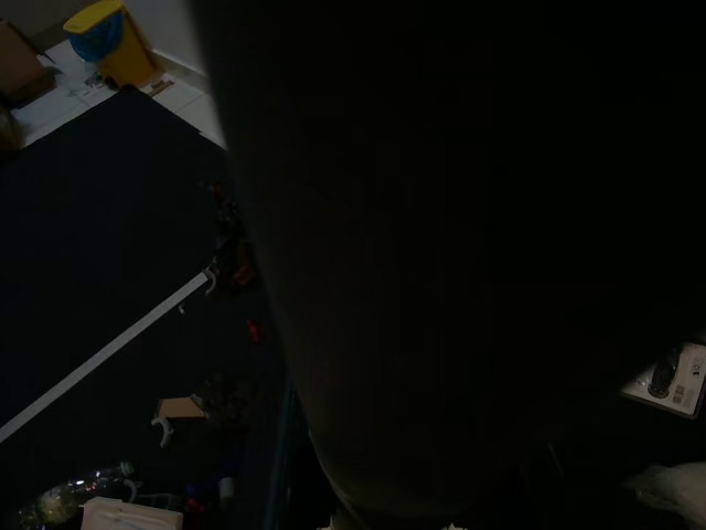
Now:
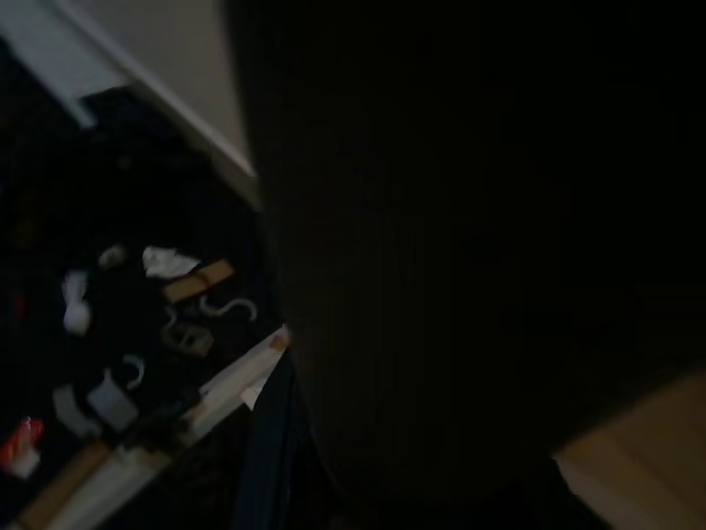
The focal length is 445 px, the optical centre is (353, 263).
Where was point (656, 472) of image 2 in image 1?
out of view
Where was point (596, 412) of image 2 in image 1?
on the gripper
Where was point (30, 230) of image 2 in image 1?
[247, 266]
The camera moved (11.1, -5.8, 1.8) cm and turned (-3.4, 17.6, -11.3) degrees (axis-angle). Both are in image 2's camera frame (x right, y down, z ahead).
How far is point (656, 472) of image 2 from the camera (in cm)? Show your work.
In image 1: out of view, so can't triangulate
Depth ≈ 81.8 cm
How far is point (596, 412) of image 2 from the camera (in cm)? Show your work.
In image 1: it moves with the camera, so can't triangulate
Depth ≈ 5.7 cm
